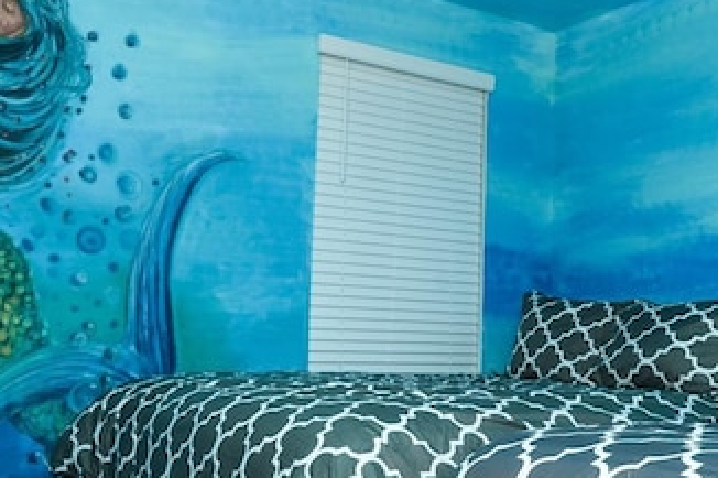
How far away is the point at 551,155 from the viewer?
14.9 feet

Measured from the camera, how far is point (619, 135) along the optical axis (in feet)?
13.7

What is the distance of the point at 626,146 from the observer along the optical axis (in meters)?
4.15

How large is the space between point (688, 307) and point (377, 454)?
6.10ft

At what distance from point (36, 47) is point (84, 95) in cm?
22

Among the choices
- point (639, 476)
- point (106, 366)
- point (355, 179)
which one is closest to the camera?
point (639, 476)

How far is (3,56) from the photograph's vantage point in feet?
10.7

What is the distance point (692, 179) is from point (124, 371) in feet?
7.73

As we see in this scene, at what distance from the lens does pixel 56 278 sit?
3.27 m

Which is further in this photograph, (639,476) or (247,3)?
(247,3)

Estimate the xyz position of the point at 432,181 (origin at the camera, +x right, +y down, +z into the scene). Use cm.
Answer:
(33, -25, 418)

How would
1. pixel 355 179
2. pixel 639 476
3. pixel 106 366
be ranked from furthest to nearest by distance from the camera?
pixel 355 179 → pixel 106 366 → pixel 639 476

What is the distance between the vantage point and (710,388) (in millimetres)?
2932

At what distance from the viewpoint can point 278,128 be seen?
377 cm

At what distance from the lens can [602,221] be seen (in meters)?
4.22

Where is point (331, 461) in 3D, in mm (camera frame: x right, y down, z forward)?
(-51, 419, 1757)

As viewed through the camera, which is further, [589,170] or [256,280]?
[589,170]

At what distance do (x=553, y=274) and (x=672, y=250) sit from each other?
0.72m

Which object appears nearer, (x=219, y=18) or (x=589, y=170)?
(x=219, y=18)

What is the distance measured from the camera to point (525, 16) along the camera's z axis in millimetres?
4377

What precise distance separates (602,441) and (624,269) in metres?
2.74

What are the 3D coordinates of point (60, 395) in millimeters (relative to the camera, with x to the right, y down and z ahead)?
(-1022, 538, 3250)

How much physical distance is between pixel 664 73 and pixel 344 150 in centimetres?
140
